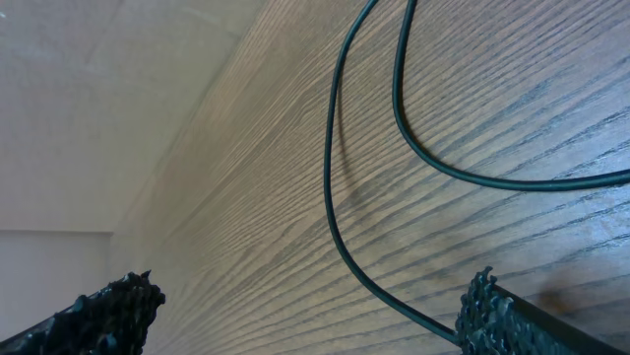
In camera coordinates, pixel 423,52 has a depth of 18.9 cm.
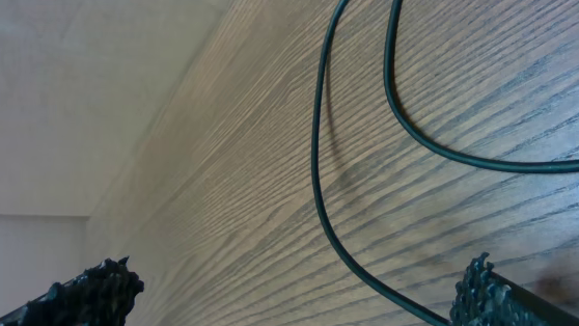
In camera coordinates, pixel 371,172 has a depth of 20.0 cm.
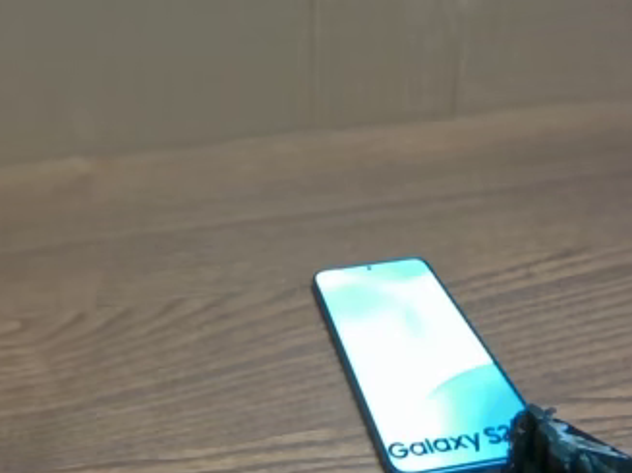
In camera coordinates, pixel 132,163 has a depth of 56.4 cm.
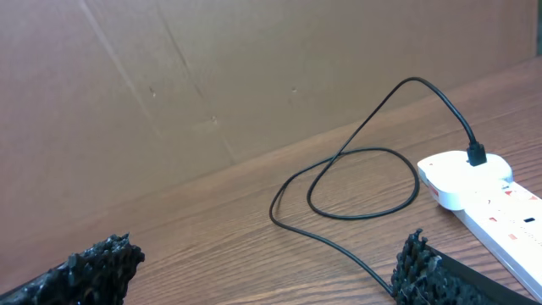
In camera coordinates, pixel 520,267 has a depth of 20.9 cm.
